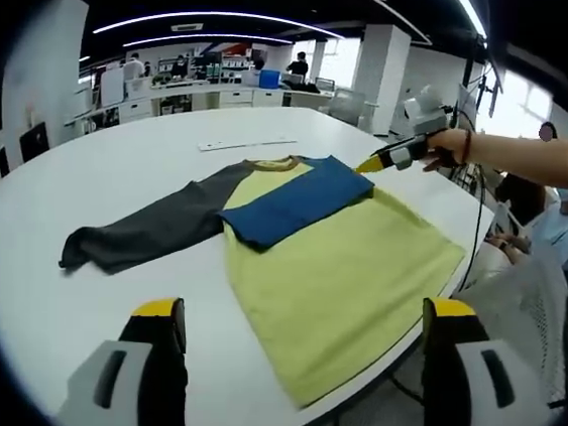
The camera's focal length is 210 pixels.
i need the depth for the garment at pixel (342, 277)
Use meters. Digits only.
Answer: 0.242
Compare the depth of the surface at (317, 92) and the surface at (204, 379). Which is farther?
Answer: surface at (317, 92)
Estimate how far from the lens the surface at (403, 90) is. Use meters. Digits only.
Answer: 3.994
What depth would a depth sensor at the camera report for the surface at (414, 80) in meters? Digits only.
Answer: 3.639
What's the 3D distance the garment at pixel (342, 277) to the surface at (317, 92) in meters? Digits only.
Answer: 3.030
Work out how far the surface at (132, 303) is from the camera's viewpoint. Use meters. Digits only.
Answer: 0.176
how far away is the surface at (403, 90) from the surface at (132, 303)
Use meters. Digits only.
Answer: 5.803
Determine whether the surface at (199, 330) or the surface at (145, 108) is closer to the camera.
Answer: surface at (199, 330)
